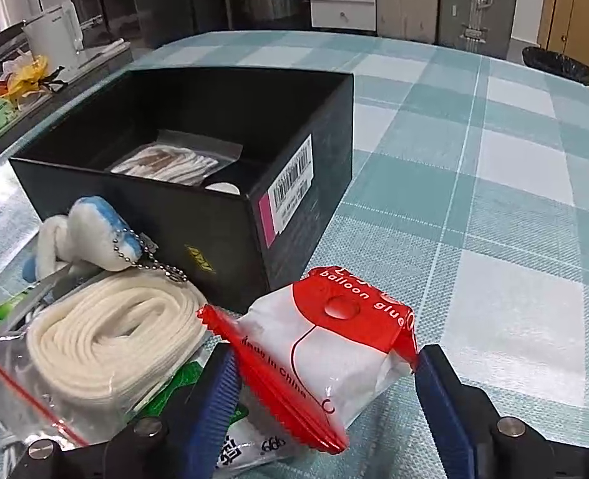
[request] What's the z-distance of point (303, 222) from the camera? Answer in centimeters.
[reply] 17.8
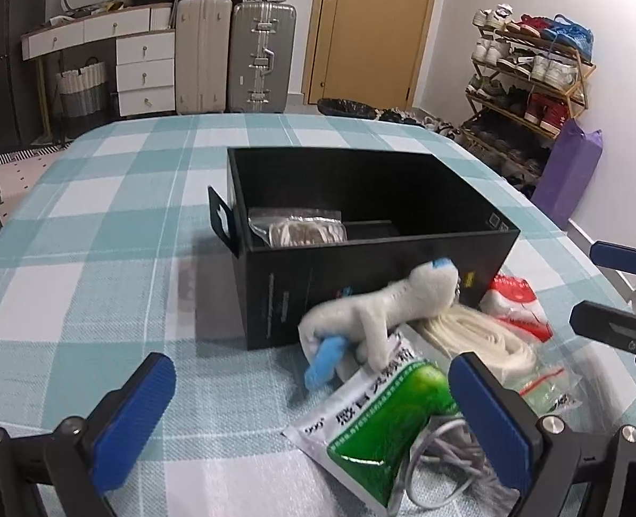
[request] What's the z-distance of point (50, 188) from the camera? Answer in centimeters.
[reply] 28.4
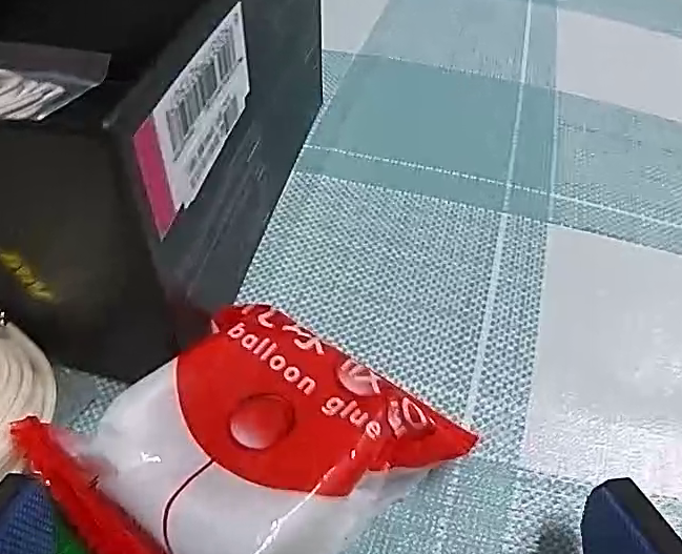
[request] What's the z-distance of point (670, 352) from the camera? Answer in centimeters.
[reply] 15.0
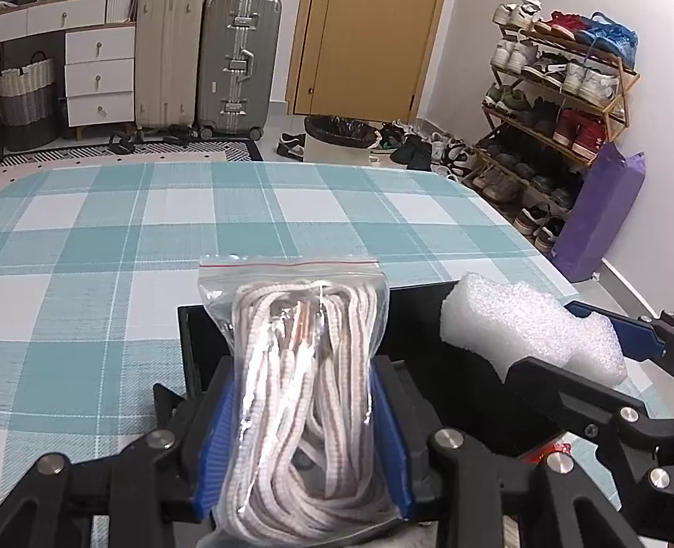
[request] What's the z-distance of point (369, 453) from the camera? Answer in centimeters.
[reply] 10.5
